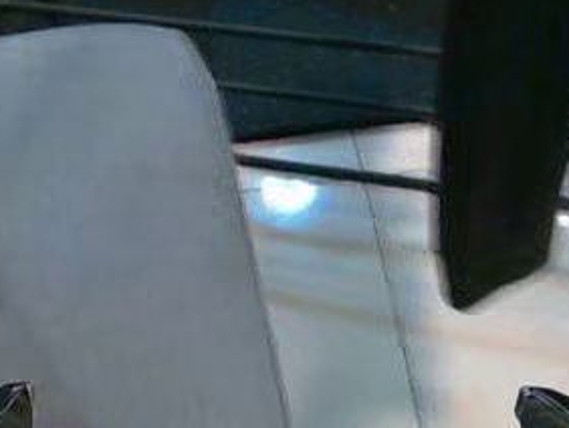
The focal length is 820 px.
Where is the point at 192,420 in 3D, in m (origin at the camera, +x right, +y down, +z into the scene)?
(-0.056, 0.124, 0.478)

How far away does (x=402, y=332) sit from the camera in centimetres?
93.3

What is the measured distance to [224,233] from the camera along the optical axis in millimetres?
594

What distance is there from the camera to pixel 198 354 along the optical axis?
0.514 metres

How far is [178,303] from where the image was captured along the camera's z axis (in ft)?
1.763

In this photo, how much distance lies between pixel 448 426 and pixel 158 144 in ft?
1.443

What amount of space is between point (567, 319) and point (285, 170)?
1.250 feet

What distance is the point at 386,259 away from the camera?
1000 mm

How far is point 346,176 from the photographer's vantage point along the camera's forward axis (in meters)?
0.998

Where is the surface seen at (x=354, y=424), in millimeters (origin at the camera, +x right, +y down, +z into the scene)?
(73, 225, 863)

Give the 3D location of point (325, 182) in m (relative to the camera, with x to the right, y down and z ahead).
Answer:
(0.051, -0.039, 1.088)

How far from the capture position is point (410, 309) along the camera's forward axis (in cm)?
95.3

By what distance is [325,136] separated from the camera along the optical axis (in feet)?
3.744

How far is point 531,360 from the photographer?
906 mm
